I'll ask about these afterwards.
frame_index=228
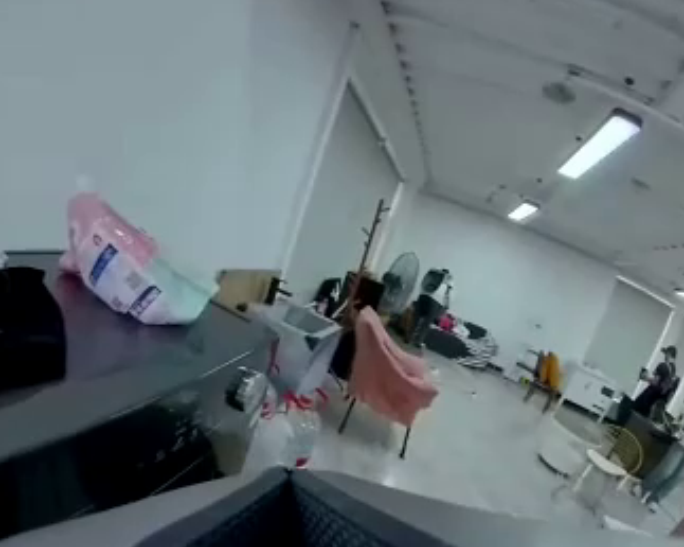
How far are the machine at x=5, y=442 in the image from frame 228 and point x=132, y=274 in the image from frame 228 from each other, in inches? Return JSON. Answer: {"answer_in": 10.7}
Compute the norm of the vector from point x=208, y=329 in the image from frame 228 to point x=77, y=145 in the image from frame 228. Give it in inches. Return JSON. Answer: {"answer_in": 28.3}
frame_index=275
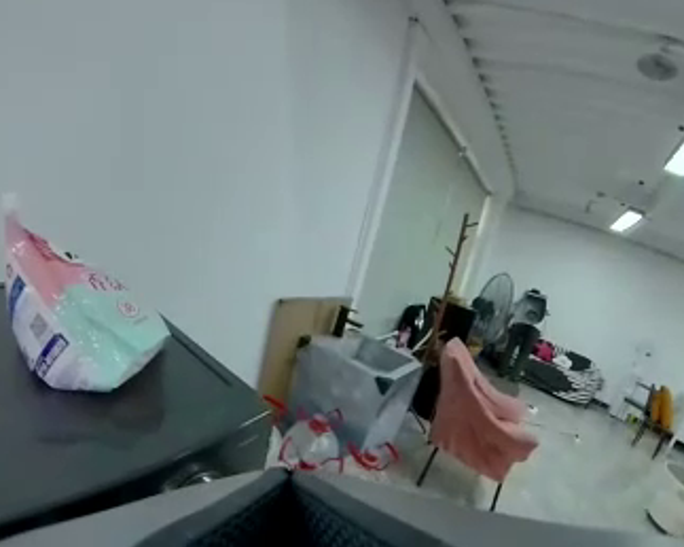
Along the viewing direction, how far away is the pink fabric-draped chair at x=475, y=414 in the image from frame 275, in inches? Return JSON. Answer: {"answer_in": 64.8}
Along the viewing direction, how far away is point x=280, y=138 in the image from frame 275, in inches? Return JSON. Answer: {"answer_in": 45.3}
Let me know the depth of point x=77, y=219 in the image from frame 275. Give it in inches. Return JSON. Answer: {"answer_in": 25.3}
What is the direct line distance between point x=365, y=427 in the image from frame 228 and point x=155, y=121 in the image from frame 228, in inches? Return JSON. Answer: {"answer_in": 93.4}
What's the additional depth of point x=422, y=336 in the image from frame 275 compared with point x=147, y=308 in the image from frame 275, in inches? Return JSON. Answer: {"answer_in": 101.0}
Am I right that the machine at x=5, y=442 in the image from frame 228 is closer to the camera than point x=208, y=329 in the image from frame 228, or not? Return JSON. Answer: {"answer": true}
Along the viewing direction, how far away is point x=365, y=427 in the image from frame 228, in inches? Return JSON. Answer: {"answer_in": 92.1}
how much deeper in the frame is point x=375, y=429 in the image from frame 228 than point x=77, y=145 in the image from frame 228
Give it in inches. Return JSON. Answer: {"answer_in": 67.0}
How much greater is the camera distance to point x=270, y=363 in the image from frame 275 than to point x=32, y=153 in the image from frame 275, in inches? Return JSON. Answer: {"answer_in": 35.1}
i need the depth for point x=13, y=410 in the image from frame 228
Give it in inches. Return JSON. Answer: {"answer_in": 5.7}
